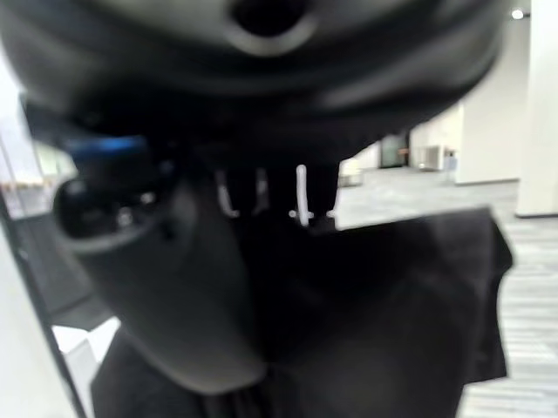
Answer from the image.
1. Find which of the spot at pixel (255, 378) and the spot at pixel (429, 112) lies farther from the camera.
the spot at pixel (255, 378)
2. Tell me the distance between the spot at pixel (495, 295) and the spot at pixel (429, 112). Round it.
3 inches
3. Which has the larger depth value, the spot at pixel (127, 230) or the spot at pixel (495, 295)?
the spot at pixel (495, 295)
